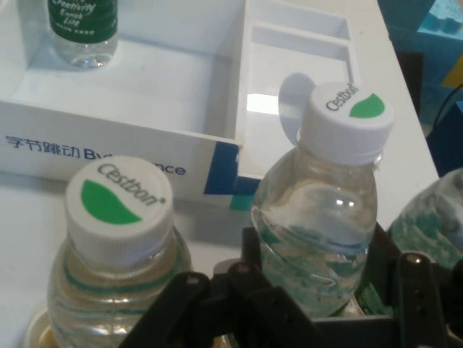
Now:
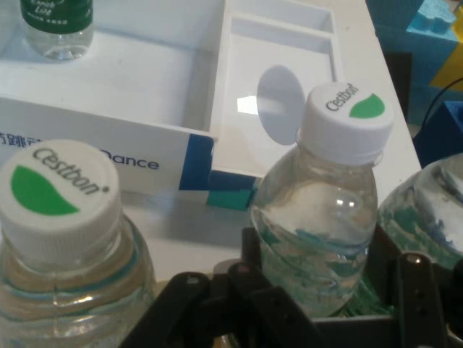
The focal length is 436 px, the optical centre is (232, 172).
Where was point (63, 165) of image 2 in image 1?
[125, 179]
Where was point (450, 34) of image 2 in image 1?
[461, 34]
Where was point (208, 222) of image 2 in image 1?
[231, 225]
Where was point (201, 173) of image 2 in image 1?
[227, 179]
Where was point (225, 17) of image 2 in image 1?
[246, 26]
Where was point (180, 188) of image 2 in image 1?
[205, 193]
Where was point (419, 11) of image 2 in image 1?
[431, 11]
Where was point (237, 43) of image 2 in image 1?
[258, 51]
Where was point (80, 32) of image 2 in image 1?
[106, 42]
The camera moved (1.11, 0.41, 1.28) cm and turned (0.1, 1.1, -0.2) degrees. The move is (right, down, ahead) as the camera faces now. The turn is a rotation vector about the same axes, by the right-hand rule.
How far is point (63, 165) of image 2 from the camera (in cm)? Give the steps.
Match in image 1: (125, 179)
Lens distortion: small
Without the rotation = (125, 179) rotated by (-0.1, -1.1, 0.2) degrees = (116, 179)
Disparity in x = 116 - 63 = 53 px
Pixels from centre = 116 - 232 = -116 px
Depth = (focal length * move right - pixels from centre * move ahead) / disparity = (436 * 1.11 - (-116) * 1.28) / 53 = (483.96 - (-148.48)) / 53 = 632.44 / 53 = 11.9 cm
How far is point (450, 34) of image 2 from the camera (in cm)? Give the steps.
Match in image 1: (461, 34)
Lens distortion: small
Without the rotation = (461, 34) rotated by (-0.1, -1.1, 0.2) degrees = (451, 37)
Disparity in y = 37 - 34 = 3 px, too small to triangulate
Depth by eye ≈ 115.2 cm
